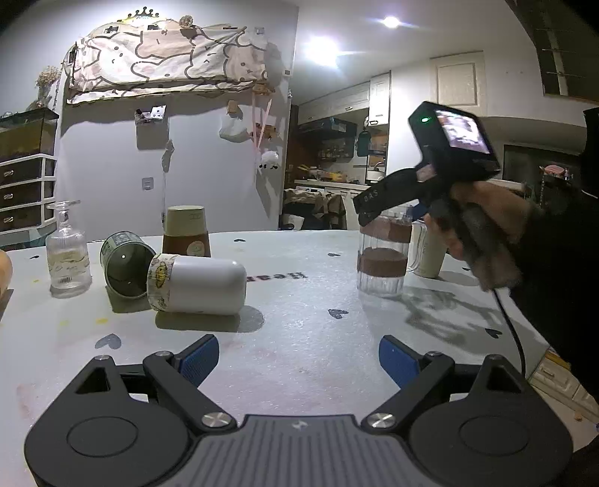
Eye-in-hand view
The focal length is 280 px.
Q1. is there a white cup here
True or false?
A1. true

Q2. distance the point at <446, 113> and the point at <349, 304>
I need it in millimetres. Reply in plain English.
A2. distance from the point at <446, 113> to the point at <349, 304> is roughly 253 millimeters

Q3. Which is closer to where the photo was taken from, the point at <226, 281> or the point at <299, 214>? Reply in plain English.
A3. When the point at <226, 281> and the point at <299, 214> are compared by distance to the camera, the closer is the point at <226, 281>.

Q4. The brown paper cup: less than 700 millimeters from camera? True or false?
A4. true

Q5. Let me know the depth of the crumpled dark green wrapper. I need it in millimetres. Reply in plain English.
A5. The camera can't see the crumpled dark green wrapper from here.

